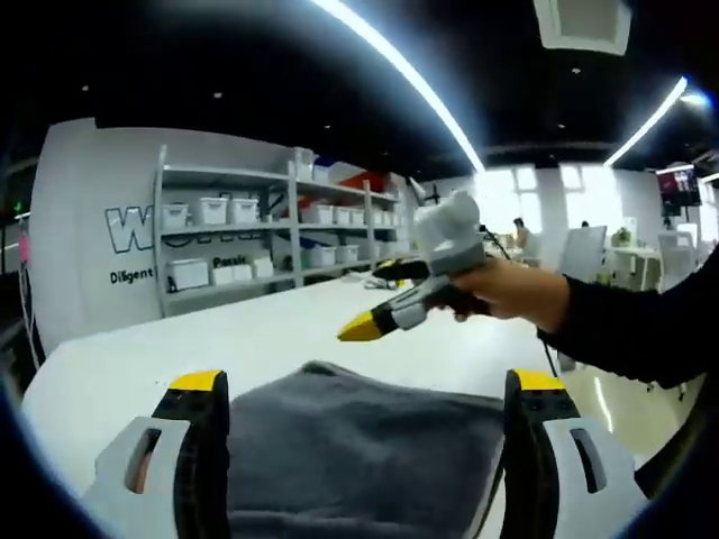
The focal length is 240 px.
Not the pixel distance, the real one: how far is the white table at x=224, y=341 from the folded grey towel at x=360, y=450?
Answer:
around 1.6 feet
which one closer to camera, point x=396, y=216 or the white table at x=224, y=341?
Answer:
the white table at x=224, y=341
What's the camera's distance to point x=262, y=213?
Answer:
around 9.4 feet
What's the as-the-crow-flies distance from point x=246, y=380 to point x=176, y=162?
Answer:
around 9.1 feet
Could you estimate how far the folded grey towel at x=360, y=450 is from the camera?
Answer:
around 0.6 feet
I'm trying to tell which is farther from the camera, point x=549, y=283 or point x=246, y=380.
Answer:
point x=246, y=380
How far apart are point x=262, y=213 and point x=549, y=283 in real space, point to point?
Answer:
around 10.3 feet
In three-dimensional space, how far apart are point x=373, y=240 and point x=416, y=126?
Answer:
around 6.5 feet
